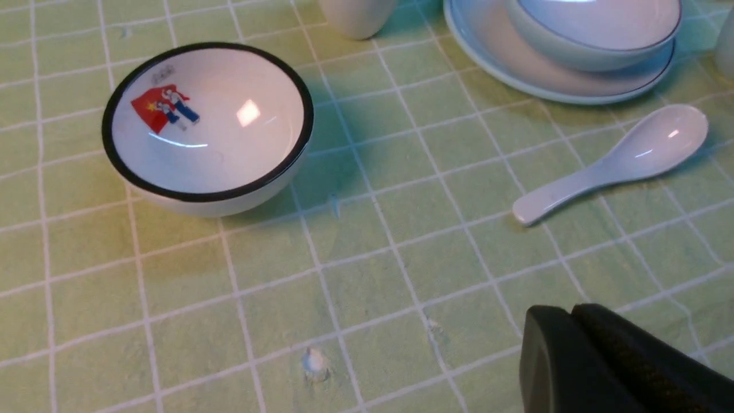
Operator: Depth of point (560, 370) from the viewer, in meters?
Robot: Roughly 0.092 m
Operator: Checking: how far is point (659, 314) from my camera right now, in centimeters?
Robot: Roughly 30.7 cm
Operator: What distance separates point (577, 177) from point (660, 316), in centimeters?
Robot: Roughly 10.2 cm
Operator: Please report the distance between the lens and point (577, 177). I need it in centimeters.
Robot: Roughly 35.3 cm
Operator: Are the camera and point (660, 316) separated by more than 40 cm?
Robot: No
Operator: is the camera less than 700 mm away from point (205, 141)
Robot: Yes
